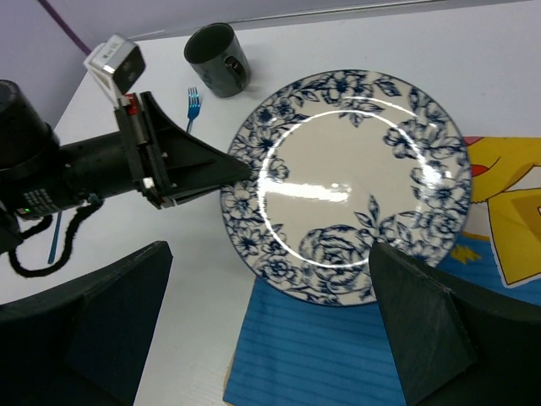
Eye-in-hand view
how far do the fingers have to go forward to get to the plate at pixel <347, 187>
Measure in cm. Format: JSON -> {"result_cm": 12.4}
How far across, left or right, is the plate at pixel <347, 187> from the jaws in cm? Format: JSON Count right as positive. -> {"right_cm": 7.0}
